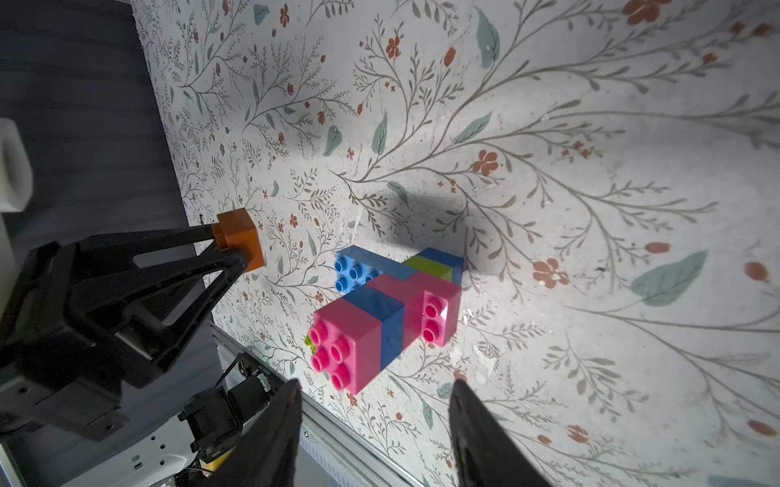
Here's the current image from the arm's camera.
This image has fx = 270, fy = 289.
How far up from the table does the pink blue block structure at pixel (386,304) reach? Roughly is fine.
Approx. 12 cm
